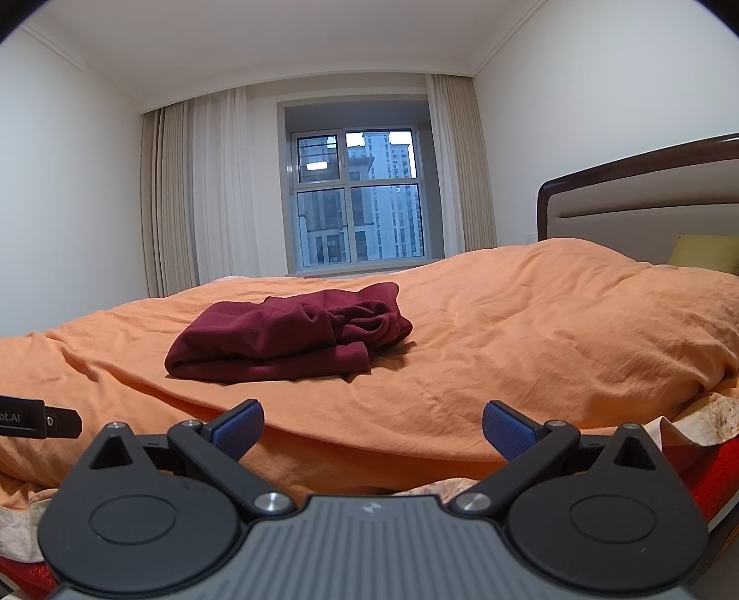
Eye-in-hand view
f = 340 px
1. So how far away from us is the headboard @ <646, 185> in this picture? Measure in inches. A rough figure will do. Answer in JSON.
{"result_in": 42}
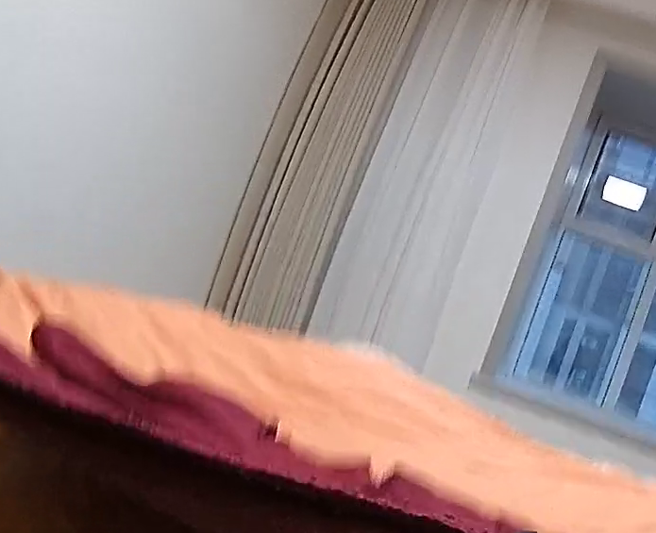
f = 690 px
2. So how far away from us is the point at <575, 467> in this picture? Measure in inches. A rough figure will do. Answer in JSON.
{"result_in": 34}
